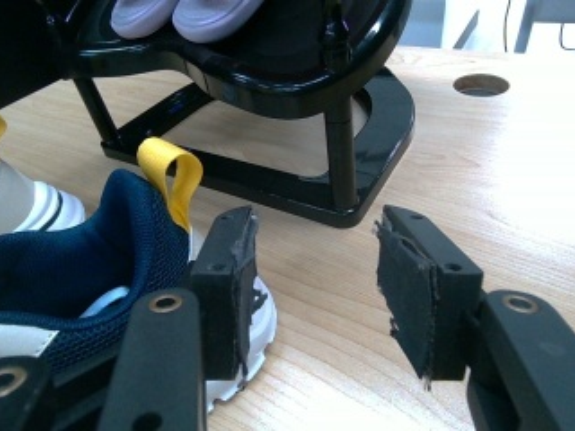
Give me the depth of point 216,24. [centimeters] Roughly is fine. 22 cm or so.
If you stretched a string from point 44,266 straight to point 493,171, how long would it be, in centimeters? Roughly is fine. Close to 28 cm.
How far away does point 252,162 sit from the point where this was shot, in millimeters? Looks like 335 mm.
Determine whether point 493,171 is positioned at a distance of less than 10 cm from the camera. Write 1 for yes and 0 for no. 0
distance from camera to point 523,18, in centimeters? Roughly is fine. Point 523,18 sits about 143 cm away.
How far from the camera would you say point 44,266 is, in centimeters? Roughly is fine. Maybe 17 cm.
